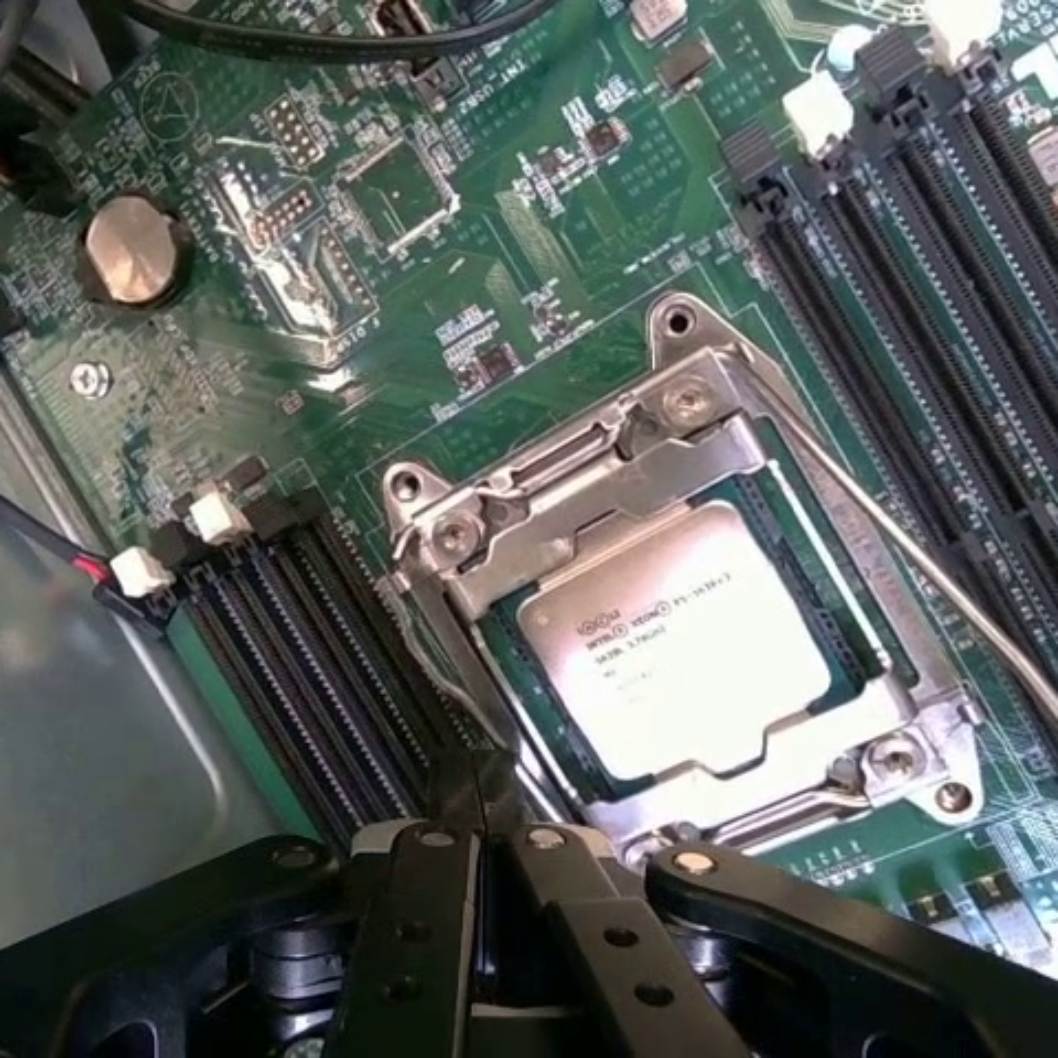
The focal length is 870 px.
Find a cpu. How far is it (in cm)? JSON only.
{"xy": [693, 640], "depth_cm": 14.8}
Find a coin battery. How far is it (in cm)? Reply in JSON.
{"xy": [131, 250], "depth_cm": 16.6}
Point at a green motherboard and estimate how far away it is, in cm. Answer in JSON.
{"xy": [428, 307], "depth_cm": 15.8}
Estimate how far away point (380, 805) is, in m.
0.176
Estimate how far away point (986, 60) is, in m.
0.116
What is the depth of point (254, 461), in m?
0.170
